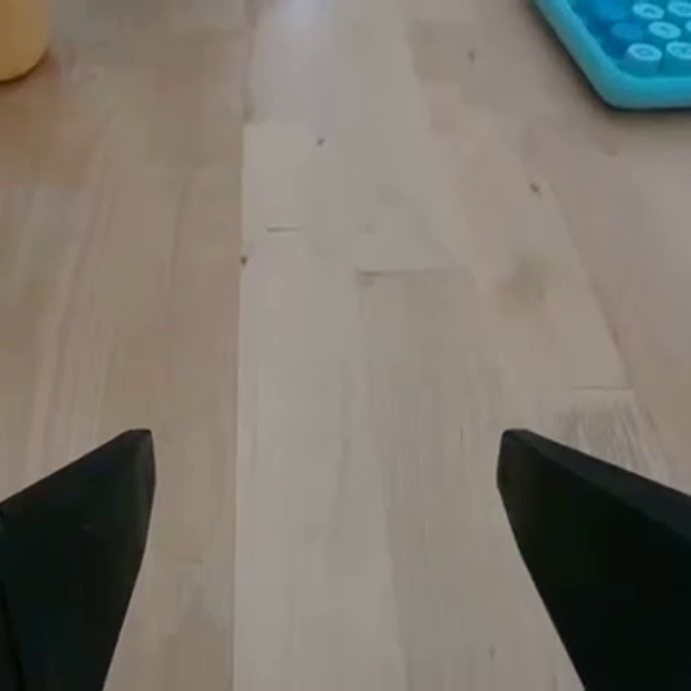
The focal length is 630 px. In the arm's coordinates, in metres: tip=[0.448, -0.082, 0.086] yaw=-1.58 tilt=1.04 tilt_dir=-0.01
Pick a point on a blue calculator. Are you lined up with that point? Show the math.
Blue calculator: pixel (682, 54)
Spot straight below the gripper: (307, 604)
Error right in the image: about 0.186 m
Error up in the image: about 0.239 m
Image right, in the arm's axes = (cos(yaw), sin(yaw)) = (cos(-1.58), sin(-1.58)) = (-0.009, -1.000)
Image up, in the arm's axes = (-sin(yaw), cos(yaw)) = (1.000, -0.009)
Move = error right * image right + error up * image up = 0.186 * (-0.009, -1.000) + 0.239 * (1.000, -0.009) = (0.237, -0.188) m
New position = tip + move = (0.448, -0.082) + (0.237, -0.188) = (0.685, -0.270) m
Length of the move = sqrt(0.237^2 + (-0.188)^2) = 0.303 m
Lined up (within 0.02 m)? 0.303 >= 0.02, so no
